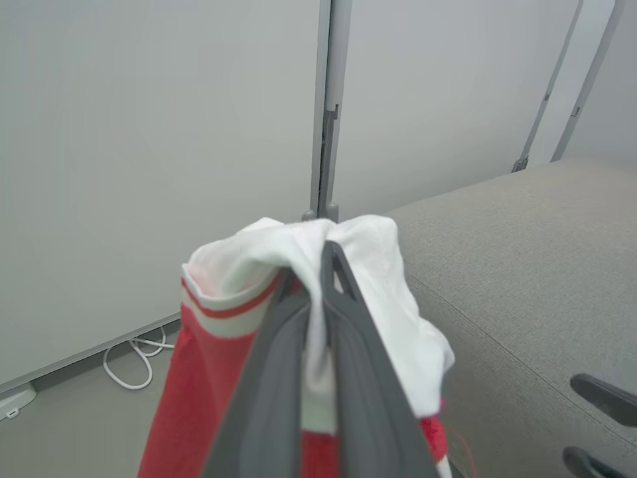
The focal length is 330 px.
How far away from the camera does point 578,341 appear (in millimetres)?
370

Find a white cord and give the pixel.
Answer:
(149, 374)

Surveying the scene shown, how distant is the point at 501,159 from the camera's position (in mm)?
1287

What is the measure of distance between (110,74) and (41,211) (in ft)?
0.781

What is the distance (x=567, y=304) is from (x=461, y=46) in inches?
29.20

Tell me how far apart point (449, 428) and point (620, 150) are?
120.2cm

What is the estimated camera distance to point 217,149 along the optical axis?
2.028ft

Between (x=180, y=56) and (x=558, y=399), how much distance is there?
2.258 ft

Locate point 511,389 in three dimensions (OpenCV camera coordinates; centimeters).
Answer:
(22.5, 17.5, 37.2)

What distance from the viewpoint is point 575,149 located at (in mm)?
1190

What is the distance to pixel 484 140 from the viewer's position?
3.750 feet

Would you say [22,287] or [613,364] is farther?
[22,287]

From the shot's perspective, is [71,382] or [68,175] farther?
[71,382]

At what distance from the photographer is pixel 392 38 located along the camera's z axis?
710mm

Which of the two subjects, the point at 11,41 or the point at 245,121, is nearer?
the point at 11,41

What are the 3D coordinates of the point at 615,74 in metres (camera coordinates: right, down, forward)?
(0.994, -0.549, 1.005)

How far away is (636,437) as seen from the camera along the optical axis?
0.297 meters

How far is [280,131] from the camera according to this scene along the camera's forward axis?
2.226 feet
